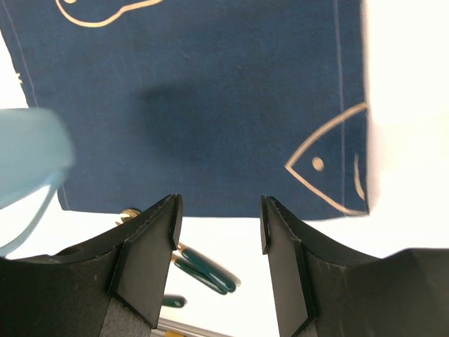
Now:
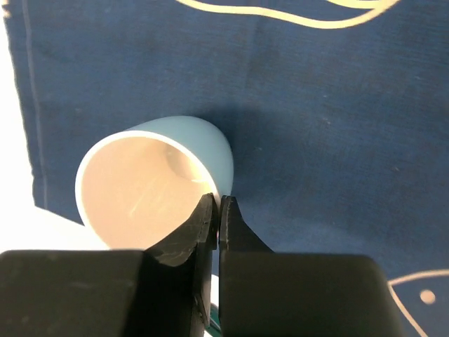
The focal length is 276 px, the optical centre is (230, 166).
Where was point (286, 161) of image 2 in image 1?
[178, 97]
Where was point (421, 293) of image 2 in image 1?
[313, 163]
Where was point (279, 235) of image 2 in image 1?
[199, 158]
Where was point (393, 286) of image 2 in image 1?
[292, 166]
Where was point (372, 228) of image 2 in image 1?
[250, 121]
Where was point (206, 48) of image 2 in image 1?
[112, 47]
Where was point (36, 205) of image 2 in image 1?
[63, 209]
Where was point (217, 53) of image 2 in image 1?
[118, 46]
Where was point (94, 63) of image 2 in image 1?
[65, 87]
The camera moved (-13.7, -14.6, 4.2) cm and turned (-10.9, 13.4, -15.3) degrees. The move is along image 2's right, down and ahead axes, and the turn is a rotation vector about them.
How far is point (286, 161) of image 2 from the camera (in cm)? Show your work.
In image 1: (178, 97)
Lens distortion: small
With the camera's turn undone = (178, 97) rotated by (10.9, -13.4, 15.3) degrees = (132, 8)
Shift in x = 132 - 286 = -154 px
Pixels from centre = 132 - 230 = -98 px
Depth = (focal length * move right - pixels from centre * move ahead) / shift = (276 * (-13.7) - (-98) * 4.2) / (-154) = (-3781.2 - (-411.6)) / (-154) = -3369.6 / (-154) = 21.9 cm
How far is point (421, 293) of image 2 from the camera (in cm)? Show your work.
In image 1: (313, 163)
Lens distortion: small
With the camera's turn undone = (313, 163) rotated by (10.9, -13.4, 15.3) degrees = (252, 125)
Shift in x = 252 - 421 = -169 px
Pixels from centre = 252 - 230 = 22 px
Depth = (focal length * move right - pixels from centre * move ahead) / shift = (276 * (-13.7) - 22 * 4.2) / (-169) = (-3781.2 - 92.4) / (-169) = -3873.6 / (-169) = 22.9 cm
